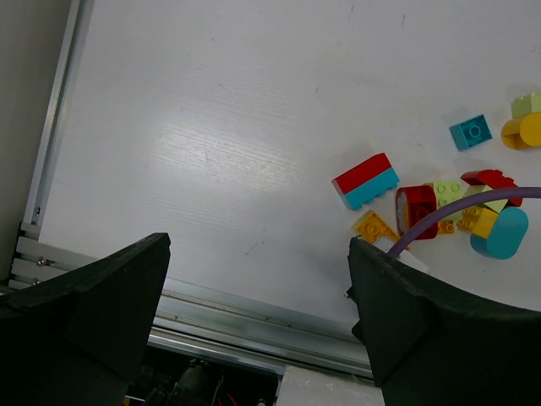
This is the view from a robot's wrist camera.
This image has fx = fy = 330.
Prompt: Would a gripper starting at the right edge of the image have more or less risk of hitting the yellow brick at (478, 220) than one at the left edge?
Response: More

Prompt: For the yellow brick at (478, 220) to come early in a sideways sweep across the picture, which side should the sweep start on, right or left?
Response: Right

Prompt: If you scatter-plot the objects' pixel coordinates on matplotlib's default y-up axes without inverting them, which of the yellow brick at (478, 220) or the lime green studded brick at (527, 105) is plotted lower?
Response: The lime green studded brick

